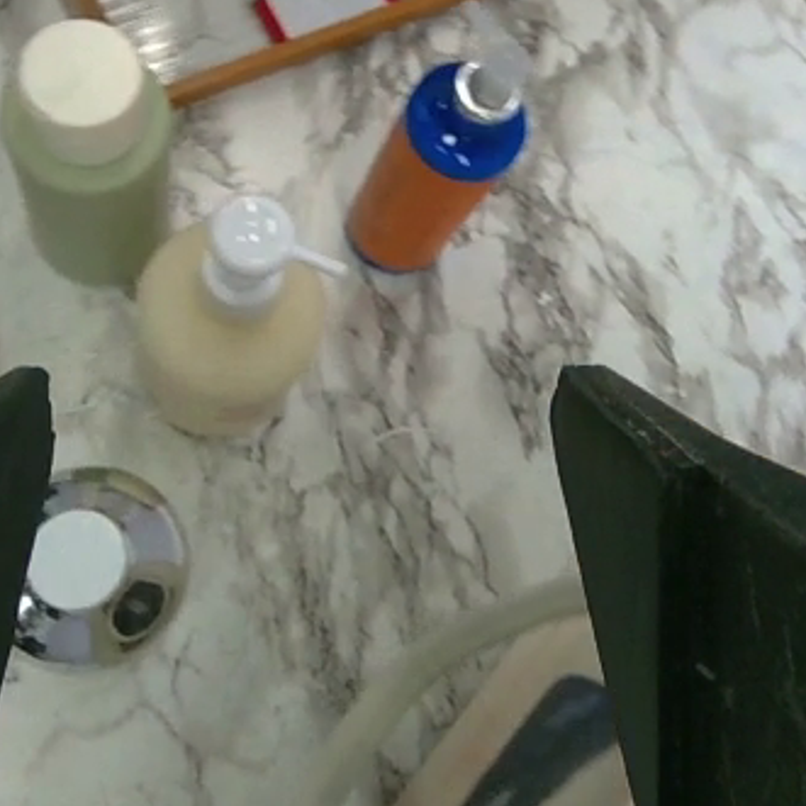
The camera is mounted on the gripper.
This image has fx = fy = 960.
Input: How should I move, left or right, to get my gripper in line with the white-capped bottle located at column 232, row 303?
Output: Hmm, left.
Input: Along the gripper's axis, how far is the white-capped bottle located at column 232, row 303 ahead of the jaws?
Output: Still 5.2 in.
